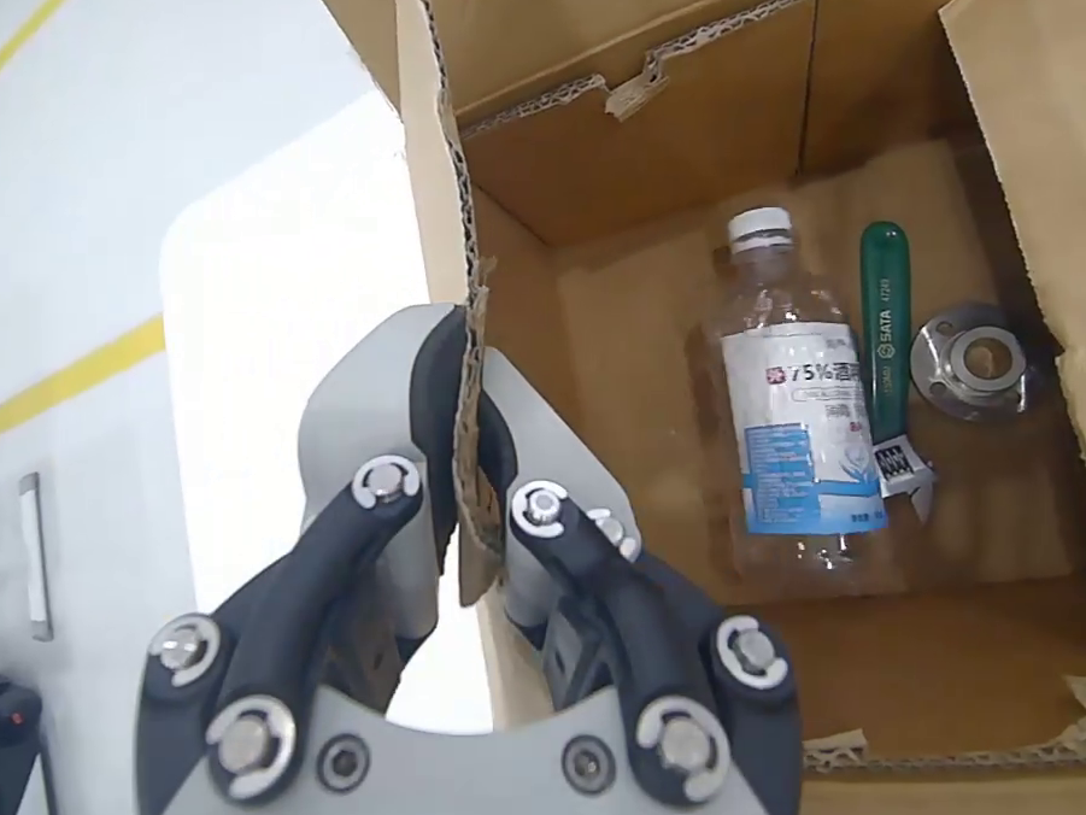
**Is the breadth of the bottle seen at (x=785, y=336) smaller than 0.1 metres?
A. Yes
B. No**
A.

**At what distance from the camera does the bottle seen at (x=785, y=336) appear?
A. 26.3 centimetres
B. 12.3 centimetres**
A.

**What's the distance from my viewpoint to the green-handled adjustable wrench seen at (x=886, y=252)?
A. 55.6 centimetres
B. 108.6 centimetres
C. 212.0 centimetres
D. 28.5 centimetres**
D.

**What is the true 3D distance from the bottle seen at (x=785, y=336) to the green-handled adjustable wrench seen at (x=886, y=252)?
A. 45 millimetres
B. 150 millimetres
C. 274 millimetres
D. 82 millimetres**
D.

